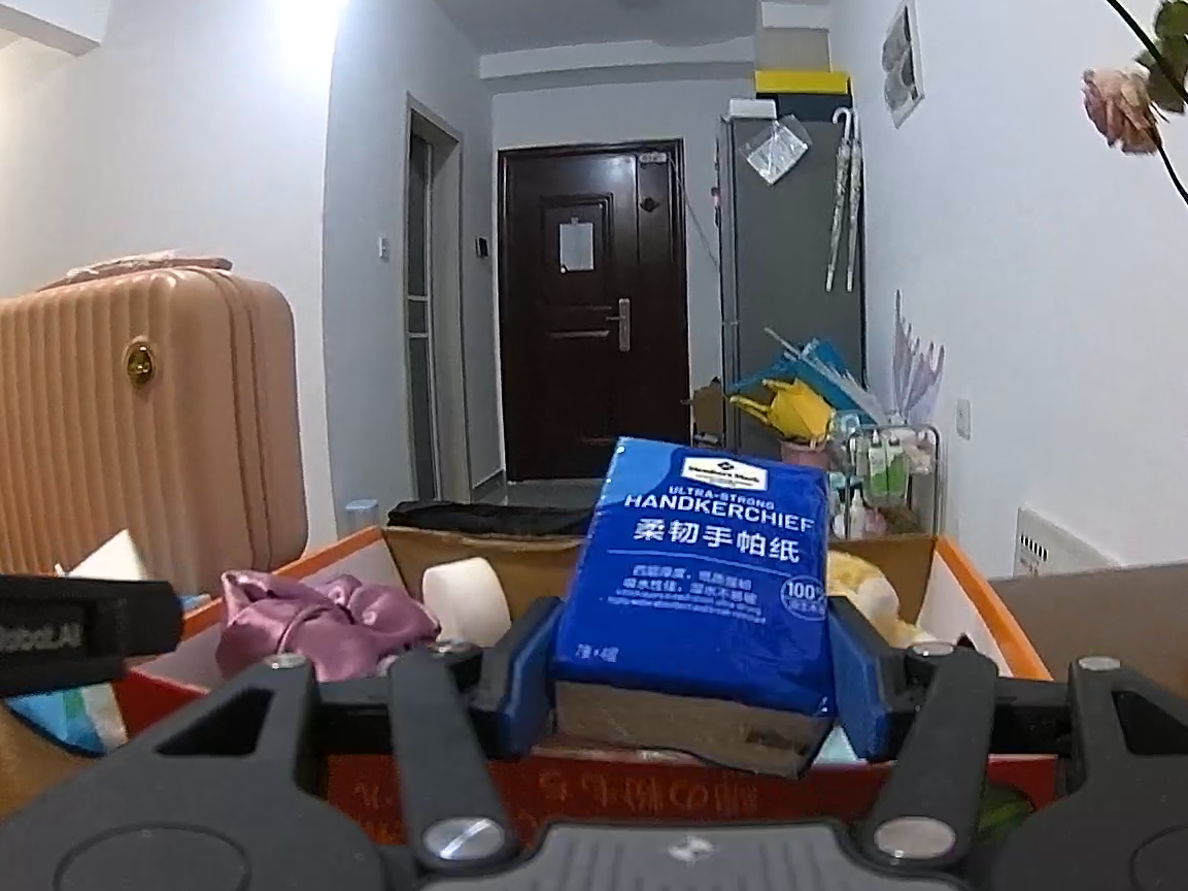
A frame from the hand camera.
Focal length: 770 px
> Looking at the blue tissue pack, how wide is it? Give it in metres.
0.046
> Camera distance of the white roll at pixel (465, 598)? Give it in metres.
0.372
